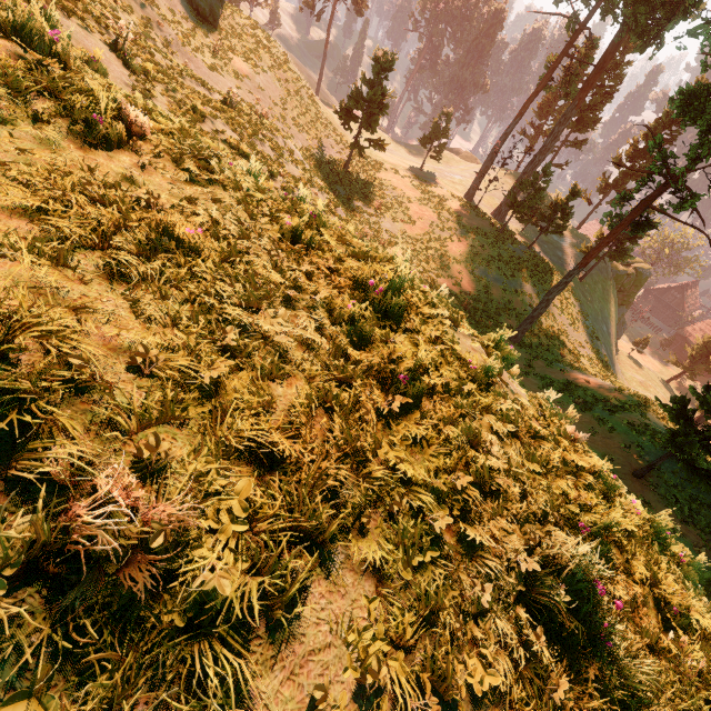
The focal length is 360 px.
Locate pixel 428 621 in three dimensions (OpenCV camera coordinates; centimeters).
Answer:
(40, 146, 195)

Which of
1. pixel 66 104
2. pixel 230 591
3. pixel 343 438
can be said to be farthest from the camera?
pixel 66 104

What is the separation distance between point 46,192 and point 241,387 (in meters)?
1.64

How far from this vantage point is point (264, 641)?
4.47 ft

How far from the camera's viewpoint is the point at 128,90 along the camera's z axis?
29.1 feet

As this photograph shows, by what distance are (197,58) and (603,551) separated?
2679 centimetres

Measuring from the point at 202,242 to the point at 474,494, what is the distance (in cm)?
263

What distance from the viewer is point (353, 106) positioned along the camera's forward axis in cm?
2738

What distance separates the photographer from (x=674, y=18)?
883 inches

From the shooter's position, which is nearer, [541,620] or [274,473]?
[274,473]

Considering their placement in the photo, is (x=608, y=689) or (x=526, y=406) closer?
(x=608, y=689)

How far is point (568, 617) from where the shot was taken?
2.44m

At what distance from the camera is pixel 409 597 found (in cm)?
195

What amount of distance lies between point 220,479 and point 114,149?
10.2 feet

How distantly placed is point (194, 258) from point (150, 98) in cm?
1045

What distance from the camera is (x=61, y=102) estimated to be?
2.93m

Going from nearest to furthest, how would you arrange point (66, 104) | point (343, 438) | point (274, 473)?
point (274, 473)
point (343, 438)
point (66, 104)

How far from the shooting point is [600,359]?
3089 cm

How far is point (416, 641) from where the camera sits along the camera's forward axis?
1833 millimetres

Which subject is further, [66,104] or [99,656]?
[66,104]

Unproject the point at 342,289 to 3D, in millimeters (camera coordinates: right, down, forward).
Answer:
(-125, -646, 3477)

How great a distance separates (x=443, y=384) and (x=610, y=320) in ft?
148

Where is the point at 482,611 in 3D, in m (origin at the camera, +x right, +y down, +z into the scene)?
(0.78, 1.58, 2.19)
